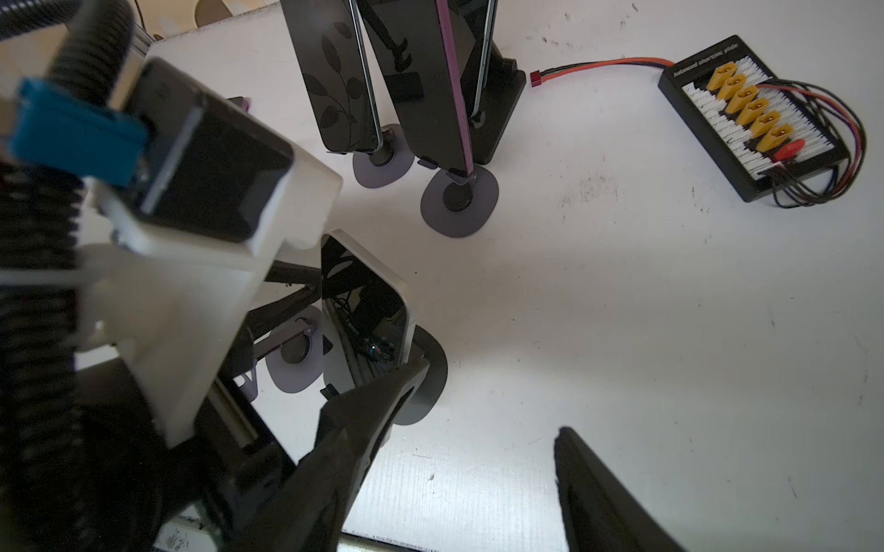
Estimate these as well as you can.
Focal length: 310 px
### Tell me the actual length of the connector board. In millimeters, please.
Approx. 136 millimeters.

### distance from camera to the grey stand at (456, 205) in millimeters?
Approx. 329 millimeters.

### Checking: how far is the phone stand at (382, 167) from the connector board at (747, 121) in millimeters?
Approx. 353 millimeters.

